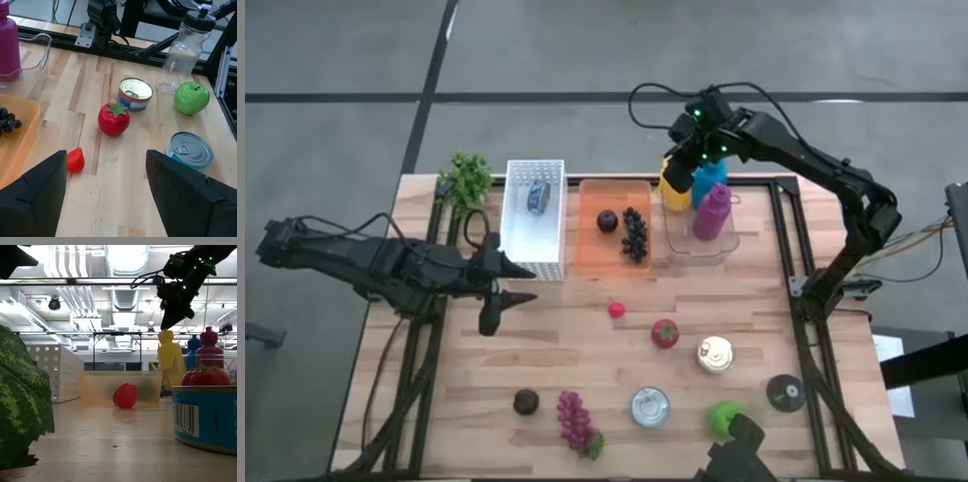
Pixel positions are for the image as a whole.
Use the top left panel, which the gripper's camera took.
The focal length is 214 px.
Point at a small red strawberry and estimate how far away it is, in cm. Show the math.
Location: (75, 160)
Edges: (76, 148), (76, 173)
Size in the image = 173 − 148 = 25 px
Physical size ≈ 4.4 cm
Distance = focal length × physical size ÷ size in the image = 214 × 4.4 ÷ 25 = 37.7 cm
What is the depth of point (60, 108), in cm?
50.2
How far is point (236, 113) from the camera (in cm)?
76.5
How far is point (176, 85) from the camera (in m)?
0.586
